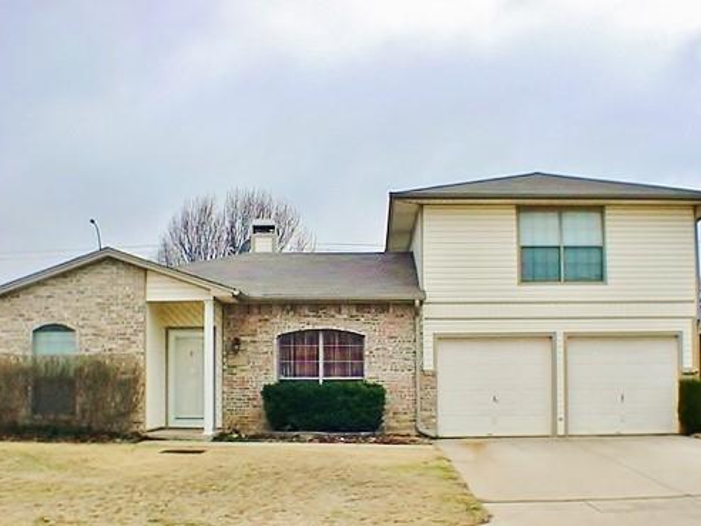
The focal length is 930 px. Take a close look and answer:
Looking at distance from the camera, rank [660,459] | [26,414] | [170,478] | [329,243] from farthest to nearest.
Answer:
[329,243] → [26,414] → [660,459] → [170,478]

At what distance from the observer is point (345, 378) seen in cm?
1956

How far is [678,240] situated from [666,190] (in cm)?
112

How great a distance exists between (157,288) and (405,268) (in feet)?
20.3

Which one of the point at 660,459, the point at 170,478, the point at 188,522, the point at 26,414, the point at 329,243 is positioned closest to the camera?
the point at 188,522

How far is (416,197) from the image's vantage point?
1922 centimetres

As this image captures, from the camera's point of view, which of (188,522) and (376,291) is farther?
(376,291)

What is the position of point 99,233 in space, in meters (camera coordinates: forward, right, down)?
(37.56, -10.18, -1.21)

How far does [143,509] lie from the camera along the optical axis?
34.1 ft

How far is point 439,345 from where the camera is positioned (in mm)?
19375

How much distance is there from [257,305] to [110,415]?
12.4ft

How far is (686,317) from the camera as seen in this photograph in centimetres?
1945

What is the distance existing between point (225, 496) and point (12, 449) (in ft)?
20.2

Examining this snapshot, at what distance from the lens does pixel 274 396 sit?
62.2 ft

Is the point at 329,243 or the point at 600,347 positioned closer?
the point at 600,347

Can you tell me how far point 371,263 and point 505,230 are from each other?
4213 mm

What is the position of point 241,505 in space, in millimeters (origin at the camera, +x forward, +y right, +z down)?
(10711, -1258, 2796)

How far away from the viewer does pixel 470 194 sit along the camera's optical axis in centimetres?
1911

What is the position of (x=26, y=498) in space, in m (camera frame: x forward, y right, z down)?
(10.99, -3.84, 2.78)

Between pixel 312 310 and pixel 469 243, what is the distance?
359 cm

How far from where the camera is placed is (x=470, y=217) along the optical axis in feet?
63.9

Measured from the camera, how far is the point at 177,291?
18281 mm
